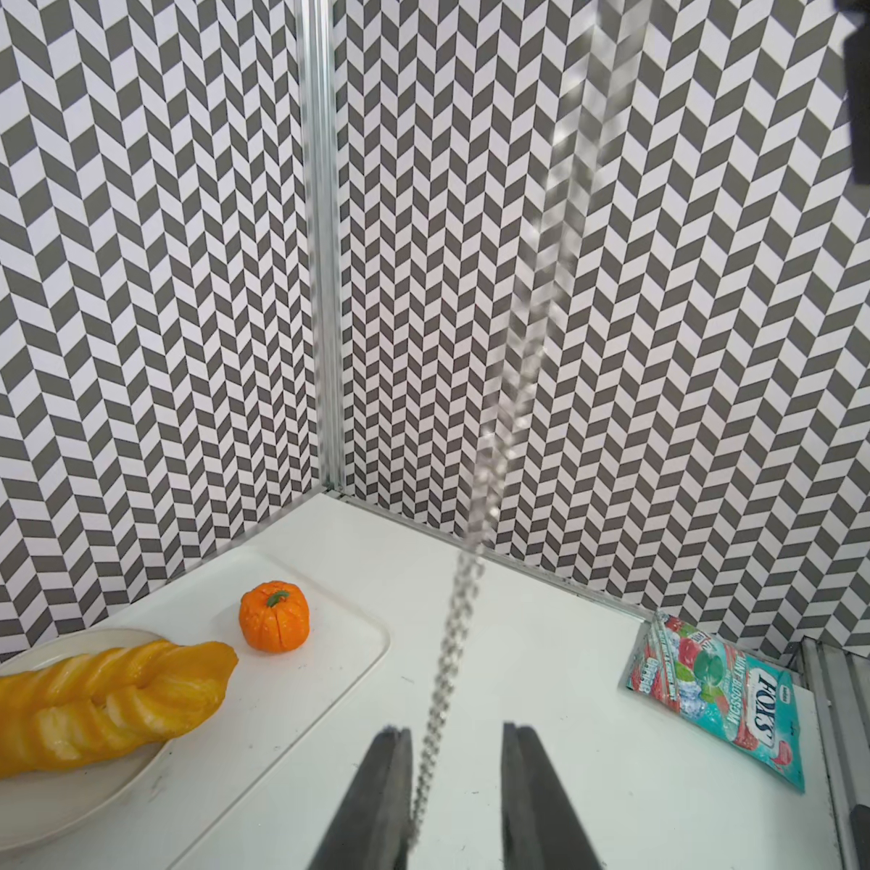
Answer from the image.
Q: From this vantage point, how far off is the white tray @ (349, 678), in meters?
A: It's 0.499 m away.
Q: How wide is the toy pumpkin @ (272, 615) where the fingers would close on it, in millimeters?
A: It measures about 72 mm.
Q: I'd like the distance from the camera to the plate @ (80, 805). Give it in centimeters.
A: About 38.5 cm.
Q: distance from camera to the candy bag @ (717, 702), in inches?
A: 19.3 in from the camera.
